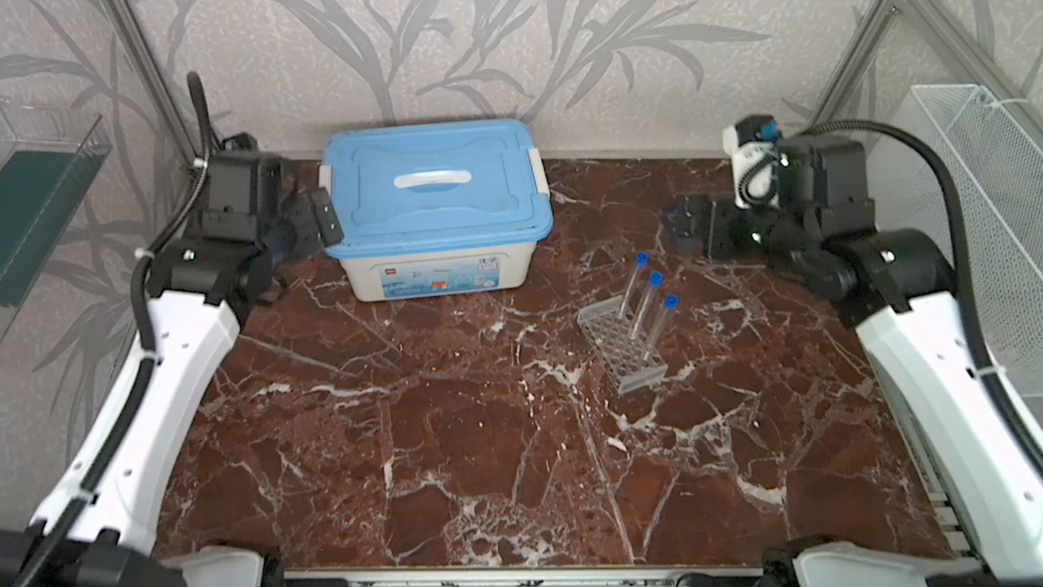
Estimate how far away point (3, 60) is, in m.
0.79
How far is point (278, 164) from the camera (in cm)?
60.3
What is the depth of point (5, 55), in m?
0.79
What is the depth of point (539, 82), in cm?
116.2
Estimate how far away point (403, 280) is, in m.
0.98
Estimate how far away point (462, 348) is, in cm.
98.0
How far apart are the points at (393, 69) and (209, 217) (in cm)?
62.6
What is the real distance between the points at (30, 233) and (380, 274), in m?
0.44
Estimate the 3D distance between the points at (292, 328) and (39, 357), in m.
0.33
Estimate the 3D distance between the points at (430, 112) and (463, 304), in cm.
38.6
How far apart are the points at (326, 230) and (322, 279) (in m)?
0.35
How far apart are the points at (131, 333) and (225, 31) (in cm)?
52.0
